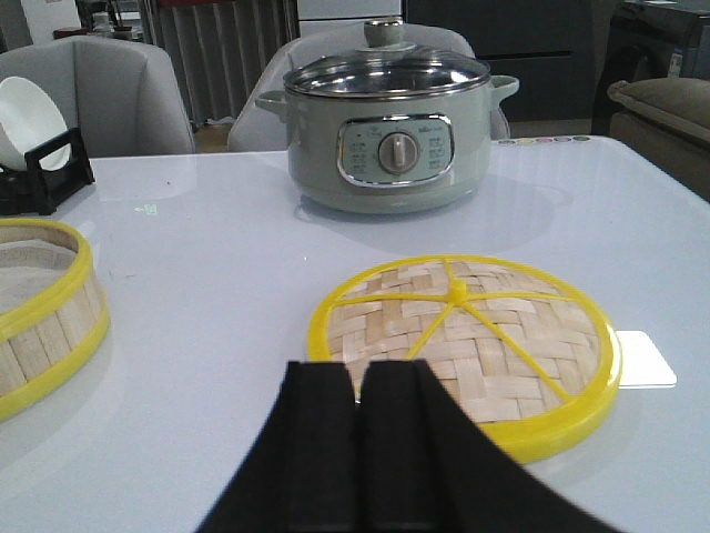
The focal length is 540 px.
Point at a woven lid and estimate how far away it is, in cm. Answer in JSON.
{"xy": [521, 349], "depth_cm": 35.2}
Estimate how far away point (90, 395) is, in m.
0.380
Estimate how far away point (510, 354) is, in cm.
34.8
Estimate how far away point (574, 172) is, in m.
0.723
